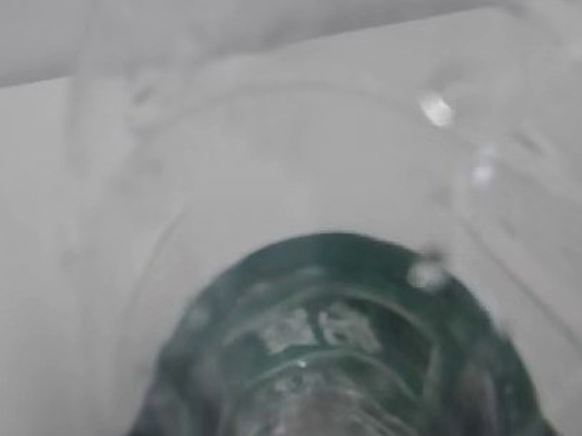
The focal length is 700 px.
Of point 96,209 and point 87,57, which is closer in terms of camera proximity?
point 96,209

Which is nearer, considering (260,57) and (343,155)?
(343,155)

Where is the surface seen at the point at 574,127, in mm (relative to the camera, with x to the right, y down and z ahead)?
(124, -39, 301)

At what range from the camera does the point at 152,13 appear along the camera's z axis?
0.310 m

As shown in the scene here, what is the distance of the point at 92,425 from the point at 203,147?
126mm

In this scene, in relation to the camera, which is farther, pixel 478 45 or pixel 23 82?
pixel 478 45

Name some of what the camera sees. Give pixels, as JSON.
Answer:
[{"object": "bottle", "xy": [346, 366]}]

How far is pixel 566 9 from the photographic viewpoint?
40.3cm

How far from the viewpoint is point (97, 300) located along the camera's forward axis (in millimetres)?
210

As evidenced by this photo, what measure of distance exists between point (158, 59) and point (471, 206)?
0.155 meters

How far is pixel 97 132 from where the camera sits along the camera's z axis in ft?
0.905

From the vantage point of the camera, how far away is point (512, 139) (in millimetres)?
293

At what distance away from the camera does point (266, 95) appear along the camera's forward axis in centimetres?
30.8

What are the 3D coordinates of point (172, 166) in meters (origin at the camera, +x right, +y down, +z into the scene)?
(-0.044, -0.019, 0.265)

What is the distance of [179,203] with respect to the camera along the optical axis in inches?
9.77

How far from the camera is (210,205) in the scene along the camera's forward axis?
24.9 centimetres

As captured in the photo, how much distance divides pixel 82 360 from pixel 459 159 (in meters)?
0.164

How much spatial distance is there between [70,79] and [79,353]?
0.147 m
